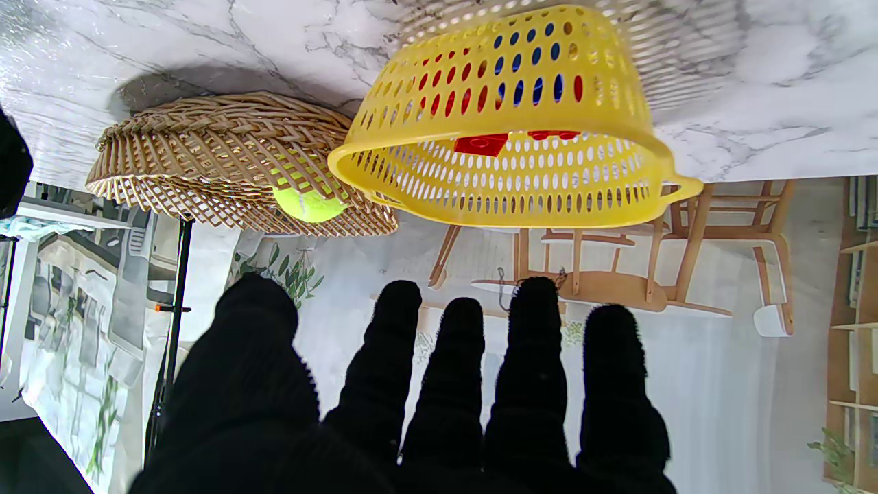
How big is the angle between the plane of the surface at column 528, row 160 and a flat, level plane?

64 degrees

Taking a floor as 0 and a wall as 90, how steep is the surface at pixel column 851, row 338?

87 degrees

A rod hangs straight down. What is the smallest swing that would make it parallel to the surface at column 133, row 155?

11 degrees

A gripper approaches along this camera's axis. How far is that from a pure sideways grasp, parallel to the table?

8 degrees

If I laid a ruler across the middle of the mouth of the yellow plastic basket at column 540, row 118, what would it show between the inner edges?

16.6 centimetres

